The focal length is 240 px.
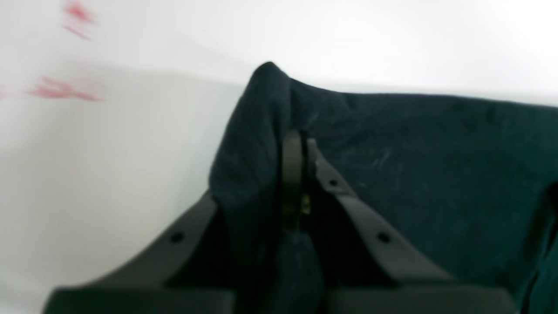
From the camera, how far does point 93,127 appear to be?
136 mm

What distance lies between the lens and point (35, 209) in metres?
0.134

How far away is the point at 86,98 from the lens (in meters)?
0.136

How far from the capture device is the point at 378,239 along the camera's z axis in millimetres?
62

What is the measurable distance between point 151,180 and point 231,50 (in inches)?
3.62

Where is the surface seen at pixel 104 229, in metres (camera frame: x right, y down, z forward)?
(-0.107, 0.042, 0.140)

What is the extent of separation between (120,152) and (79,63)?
0.187 feet

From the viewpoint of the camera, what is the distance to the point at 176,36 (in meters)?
0.140

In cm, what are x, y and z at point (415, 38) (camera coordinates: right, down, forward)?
(8.8, -8.1, 15.8)

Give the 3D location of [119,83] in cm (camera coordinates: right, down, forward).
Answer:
(-9.6, -4.4, 13.7)

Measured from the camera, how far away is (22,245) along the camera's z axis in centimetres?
13.3

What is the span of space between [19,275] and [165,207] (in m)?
0.089

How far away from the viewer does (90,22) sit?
0.137 metres

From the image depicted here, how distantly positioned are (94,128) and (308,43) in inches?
5.42

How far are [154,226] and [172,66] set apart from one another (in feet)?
0.315

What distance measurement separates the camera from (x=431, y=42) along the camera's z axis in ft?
0.521

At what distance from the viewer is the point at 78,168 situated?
5.38 inches

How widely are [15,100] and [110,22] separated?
69mm
